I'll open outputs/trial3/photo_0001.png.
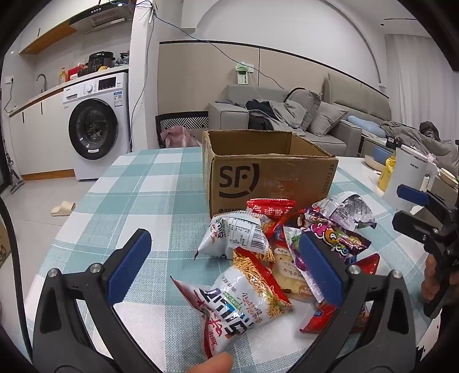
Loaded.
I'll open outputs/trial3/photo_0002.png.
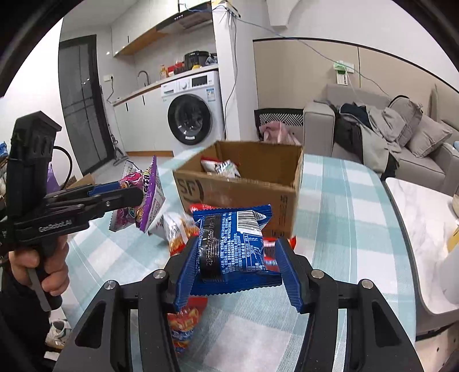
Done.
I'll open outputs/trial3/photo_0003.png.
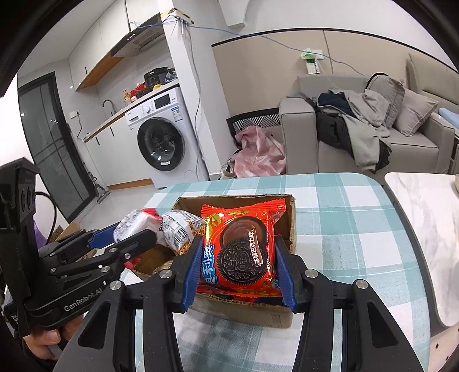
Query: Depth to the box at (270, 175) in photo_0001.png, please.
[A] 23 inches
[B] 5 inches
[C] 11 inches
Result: C
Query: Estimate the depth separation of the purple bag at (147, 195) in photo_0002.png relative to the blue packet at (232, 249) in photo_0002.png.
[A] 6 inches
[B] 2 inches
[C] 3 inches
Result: C
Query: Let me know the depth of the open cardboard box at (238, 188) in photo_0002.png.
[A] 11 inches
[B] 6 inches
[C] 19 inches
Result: A
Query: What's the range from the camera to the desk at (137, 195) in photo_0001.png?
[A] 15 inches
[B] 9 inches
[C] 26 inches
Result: A
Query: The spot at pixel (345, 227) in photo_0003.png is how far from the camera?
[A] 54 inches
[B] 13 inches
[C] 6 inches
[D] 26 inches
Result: B
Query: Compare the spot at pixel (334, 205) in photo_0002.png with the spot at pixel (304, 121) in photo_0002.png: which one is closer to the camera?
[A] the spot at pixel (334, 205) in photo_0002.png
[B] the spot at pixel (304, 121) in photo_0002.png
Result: A
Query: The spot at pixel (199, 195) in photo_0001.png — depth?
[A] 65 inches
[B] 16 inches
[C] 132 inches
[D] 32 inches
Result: B
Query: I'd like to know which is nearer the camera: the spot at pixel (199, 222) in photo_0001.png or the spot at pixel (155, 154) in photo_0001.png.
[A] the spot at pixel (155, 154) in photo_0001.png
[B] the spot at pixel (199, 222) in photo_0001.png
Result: B
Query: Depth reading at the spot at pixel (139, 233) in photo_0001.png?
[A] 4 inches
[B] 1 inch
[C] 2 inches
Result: A
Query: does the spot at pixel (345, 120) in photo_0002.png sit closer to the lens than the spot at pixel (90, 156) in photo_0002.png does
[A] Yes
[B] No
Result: A
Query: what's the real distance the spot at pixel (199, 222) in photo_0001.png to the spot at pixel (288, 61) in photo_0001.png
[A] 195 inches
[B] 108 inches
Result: B
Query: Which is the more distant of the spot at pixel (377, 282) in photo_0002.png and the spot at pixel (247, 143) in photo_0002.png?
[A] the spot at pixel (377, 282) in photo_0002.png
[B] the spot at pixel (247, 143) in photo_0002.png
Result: B
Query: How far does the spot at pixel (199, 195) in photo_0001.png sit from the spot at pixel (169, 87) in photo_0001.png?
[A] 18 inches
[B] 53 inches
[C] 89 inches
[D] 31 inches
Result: C
